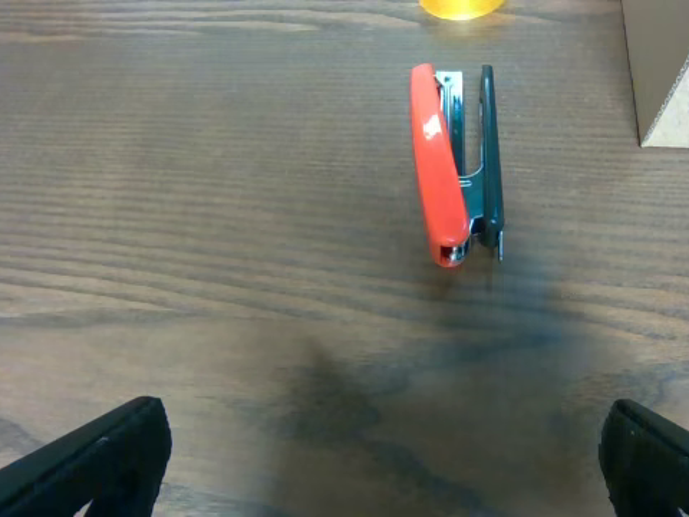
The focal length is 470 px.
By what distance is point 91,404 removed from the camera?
19.5 centimetres

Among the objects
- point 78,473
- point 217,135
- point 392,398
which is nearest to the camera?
point 78,473

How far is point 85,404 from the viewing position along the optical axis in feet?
0.64

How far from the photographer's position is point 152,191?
0.793 ft

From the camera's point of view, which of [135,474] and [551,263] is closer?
[135,474]

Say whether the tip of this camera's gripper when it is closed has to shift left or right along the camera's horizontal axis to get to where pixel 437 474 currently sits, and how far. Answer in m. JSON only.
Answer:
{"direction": "right", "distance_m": 0.025}

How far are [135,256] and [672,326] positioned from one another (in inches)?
9.04

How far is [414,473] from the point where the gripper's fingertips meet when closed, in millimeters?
79

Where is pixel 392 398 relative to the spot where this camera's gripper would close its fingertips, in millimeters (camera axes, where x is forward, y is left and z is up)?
(78, -12, -18)

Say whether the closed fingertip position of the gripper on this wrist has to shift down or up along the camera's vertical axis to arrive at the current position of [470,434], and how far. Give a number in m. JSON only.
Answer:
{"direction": "down", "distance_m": 0.028}

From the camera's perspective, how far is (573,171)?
0.20 m

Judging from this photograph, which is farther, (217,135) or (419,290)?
(217,135)

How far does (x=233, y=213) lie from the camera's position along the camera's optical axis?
0.23m

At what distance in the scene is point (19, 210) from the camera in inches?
9.94

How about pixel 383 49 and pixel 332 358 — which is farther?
pixel 383 49

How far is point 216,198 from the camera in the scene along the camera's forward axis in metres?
0.23

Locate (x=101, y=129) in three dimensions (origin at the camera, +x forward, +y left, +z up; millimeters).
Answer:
(271, 135, 72)

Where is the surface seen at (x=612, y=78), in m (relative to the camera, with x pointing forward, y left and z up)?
(0.223, -0.134, 0.091)

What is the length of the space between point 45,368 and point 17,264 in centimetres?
6.1

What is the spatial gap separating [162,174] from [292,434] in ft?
0.49

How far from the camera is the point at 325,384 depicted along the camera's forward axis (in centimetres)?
18.0

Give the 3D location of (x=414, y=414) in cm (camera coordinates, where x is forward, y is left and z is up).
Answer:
(16.9, -2.6, -5.7)

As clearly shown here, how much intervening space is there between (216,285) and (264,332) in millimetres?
34

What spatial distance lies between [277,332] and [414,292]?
2.29 inches

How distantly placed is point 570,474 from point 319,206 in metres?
0.15

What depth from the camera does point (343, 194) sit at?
0.22m

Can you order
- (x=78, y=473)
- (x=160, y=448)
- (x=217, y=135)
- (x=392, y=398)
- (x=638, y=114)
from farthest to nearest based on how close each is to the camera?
(x=217, y=135) → (x=638, y=114) → (x=392, y=398) → (x=160, y=448) → (x=78, y=473)
